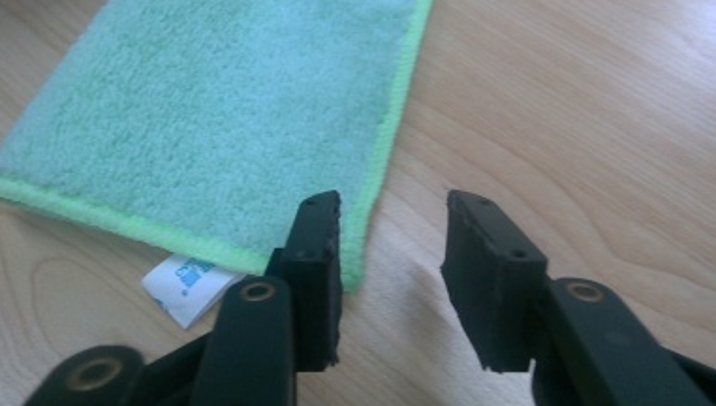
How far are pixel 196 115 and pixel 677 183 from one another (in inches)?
6.97

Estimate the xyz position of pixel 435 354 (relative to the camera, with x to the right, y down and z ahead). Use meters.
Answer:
(0.023, 0.045, 0.123)

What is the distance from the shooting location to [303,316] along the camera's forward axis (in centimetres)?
7.5

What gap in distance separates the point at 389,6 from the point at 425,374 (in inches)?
6.01

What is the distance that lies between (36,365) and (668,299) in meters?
0.195

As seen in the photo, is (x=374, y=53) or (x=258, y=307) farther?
(x=374, y=53)

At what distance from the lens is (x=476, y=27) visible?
0.584 ft

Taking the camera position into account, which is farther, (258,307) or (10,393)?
(10,393)

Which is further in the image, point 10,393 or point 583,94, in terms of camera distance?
point 583,94

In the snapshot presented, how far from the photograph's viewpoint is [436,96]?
0.532 feet

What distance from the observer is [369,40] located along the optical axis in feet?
0.572

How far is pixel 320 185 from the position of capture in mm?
145

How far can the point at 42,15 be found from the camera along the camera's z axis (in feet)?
0.606

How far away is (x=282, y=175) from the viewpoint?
0.482ft

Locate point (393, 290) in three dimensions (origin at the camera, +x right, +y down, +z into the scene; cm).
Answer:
(1.1, 2.8, 13.1)

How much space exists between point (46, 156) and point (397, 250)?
12.2cm

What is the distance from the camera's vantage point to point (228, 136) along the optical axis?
0.153 meters

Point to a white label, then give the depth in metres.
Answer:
(185, 286), 0.130 metres
